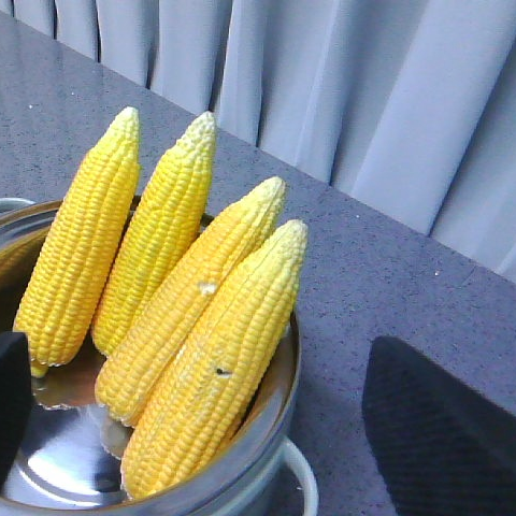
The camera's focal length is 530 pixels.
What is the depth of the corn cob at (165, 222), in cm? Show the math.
Physical span ≈ 17.6 cm
Edges: (106, 353), (213, 118)
Span in the image = √((213 - 106)² + (353 - 118)²) = 258 px
Distance = focal length · physical span / span in the image = 530 · 17.6 / 258 = 36.2 cm
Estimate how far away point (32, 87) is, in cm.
80.6
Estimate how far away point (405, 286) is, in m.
0.543
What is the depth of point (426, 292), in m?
0.539
